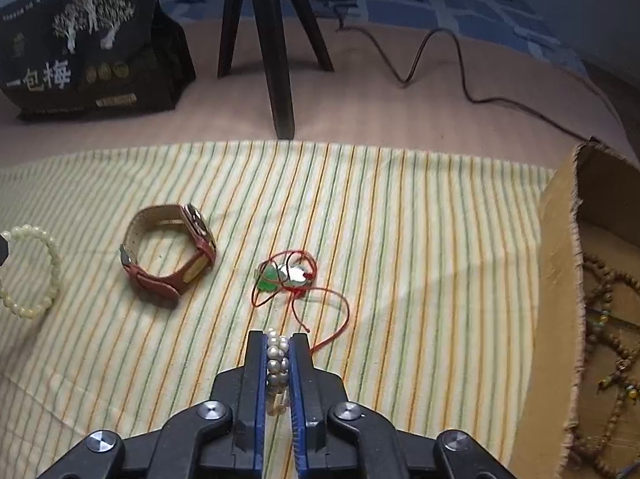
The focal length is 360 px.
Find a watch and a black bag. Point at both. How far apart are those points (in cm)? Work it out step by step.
Watch: at (167, 215), depth ≈ 22.6 cm
Black bag: at (93, 41), depth ≈ 26.3 cm
Gap across the image ≈ 20.0 cm
Depth gap = 26.3 - 22.6 = 3.7 cm
Straight-line distance = √(gap across the image² + depth gap²) = √(20.0² + 3.7²) = 20.3 cm
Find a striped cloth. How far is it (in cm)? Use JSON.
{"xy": [426, 239], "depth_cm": 20.7}
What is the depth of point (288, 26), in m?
0.395
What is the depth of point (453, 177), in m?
0.231
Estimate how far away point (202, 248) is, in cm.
19.9
